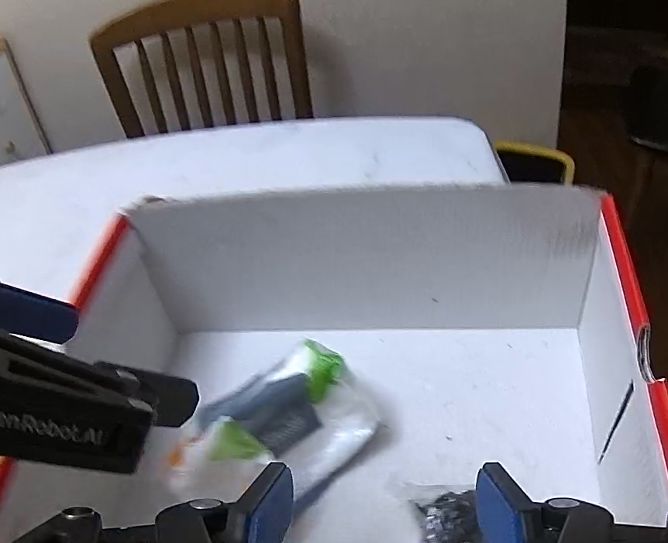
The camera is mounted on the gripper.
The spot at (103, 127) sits 1.352 m from the camera.
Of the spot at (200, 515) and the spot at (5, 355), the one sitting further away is the spot at (5, 355).
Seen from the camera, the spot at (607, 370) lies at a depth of 0.270 m.
